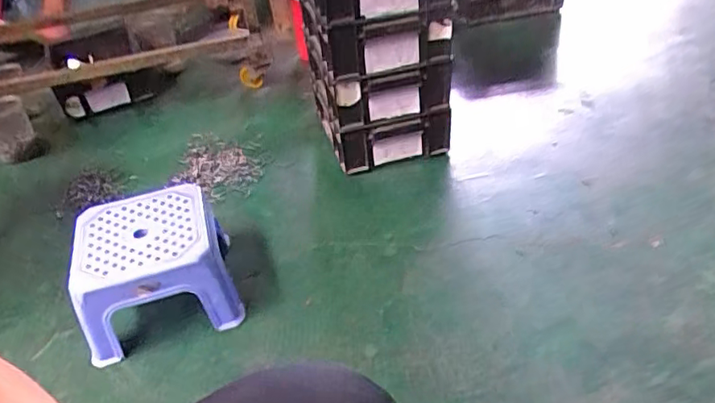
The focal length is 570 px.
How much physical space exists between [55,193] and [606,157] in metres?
1.201

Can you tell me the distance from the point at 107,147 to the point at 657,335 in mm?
1249

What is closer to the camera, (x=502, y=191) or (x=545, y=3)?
(x=502, y=191)

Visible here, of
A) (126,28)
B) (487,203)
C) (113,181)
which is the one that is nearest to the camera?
(487,203)

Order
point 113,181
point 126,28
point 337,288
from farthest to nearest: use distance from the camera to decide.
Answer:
1. point 126,28
2. point 113,181
3. point 337,288

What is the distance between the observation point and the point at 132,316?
2.960ft

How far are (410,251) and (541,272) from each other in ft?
0.741

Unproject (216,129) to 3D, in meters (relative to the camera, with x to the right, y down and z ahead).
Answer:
(-0.335, -0.171, 1.341)

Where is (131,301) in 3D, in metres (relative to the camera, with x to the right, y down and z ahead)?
(-0.330, 0.146, 0.827)

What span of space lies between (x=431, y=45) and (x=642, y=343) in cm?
60.1

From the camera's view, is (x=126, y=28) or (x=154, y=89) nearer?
(x=154, y=89)

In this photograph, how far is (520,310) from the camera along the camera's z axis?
2.908 feet

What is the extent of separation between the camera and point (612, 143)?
118.1 cm

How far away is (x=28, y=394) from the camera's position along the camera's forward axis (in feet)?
0.923

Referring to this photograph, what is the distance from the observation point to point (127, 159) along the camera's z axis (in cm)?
137.2

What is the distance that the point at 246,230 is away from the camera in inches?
45.62

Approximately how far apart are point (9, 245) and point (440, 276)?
33.76 inches

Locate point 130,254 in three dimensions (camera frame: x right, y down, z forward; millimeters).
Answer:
(-341, 79, 847)

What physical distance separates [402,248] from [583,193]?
0.365m

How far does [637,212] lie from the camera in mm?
1017

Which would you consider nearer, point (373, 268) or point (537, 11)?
point (373, 268)

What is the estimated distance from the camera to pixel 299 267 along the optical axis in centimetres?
101.1

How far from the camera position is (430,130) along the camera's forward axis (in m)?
1.187
